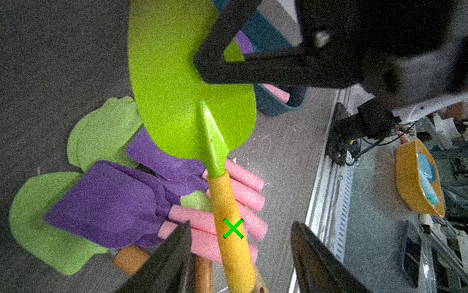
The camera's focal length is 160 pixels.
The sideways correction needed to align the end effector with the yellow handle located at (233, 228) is 0.3 centimetres left.
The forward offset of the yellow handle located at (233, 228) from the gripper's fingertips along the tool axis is 1.5 centimetres.
